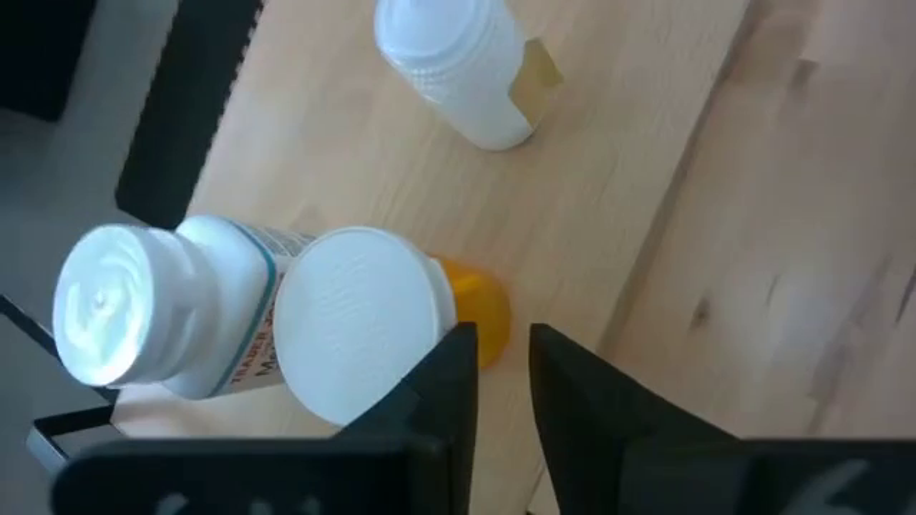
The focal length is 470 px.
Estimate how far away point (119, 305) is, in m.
0.107
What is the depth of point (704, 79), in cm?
14.3
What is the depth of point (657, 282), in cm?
27.8
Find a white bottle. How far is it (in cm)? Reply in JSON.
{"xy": [163, 295], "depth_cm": 10.7}
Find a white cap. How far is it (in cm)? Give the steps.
Location: (364, 312)
Opposite edges: (286, 383), (417, 249)
Span in pixels = √((417 − 286)² + (383 − 249)²) = 187 px
Actual span ≈ 4.3 cm
Depth = focal length × actual span ÷ span in pixels = 470 × 4.3 ÷ 187 = 10.8 cm
